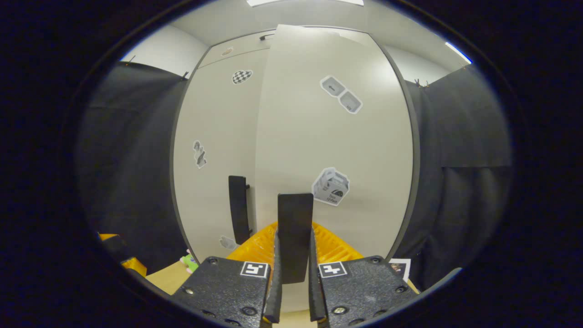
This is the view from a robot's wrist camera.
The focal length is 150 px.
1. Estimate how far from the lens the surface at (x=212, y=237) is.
10.6 in
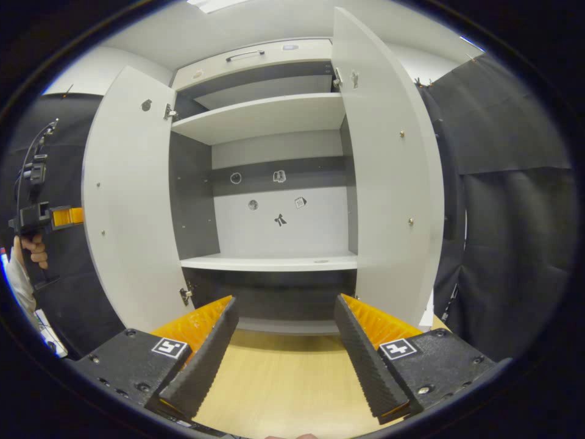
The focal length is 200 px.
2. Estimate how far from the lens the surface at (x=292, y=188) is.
25.1 in
